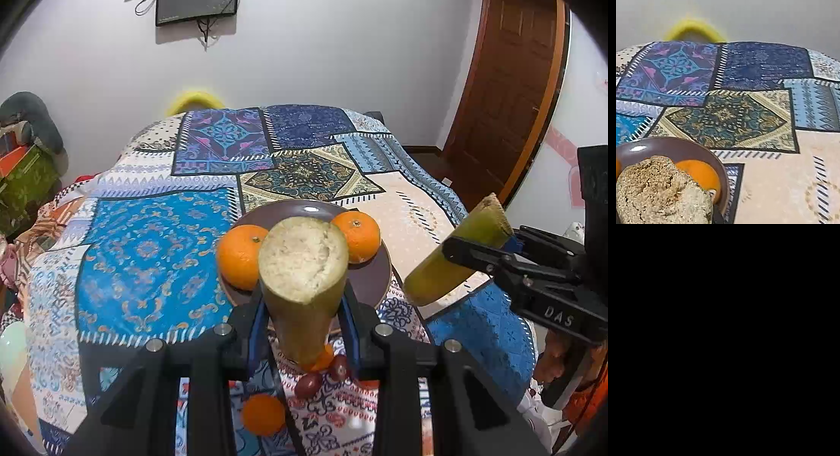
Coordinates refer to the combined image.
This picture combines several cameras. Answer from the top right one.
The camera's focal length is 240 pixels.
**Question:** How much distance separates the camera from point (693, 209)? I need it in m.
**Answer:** 0.085 m

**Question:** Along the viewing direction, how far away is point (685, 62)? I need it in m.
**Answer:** 0.576 m

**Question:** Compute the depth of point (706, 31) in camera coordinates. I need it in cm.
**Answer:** 128.3 cm

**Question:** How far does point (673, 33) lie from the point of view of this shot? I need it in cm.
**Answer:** 128.9 cm

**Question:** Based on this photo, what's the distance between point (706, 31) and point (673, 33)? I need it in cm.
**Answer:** 18.1 cm

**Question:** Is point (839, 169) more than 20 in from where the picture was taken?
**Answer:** no

